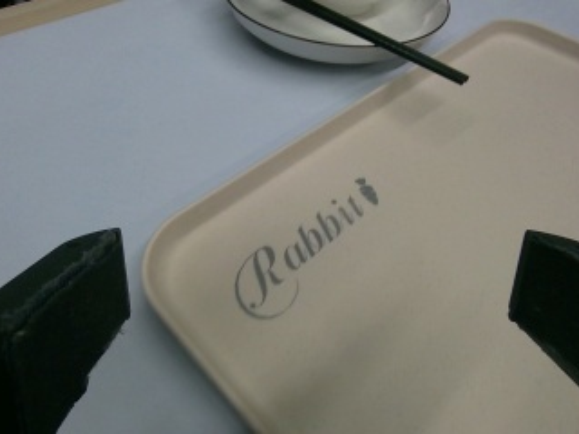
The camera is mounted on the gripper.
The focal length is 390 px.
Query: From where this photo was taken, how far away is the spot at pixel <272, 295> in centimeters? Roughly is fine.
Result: Close to 18 centimeters.
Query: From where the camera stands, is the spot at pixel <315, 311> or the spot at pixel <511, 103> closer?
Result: The spot at pixel <315, 311>.
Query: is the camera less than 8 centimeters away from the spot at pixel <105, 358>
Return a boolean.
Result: False
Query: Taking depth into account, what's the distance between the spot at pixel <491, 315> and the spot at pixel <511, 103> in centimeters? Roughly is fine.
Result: Best guess: 18 centimeters.
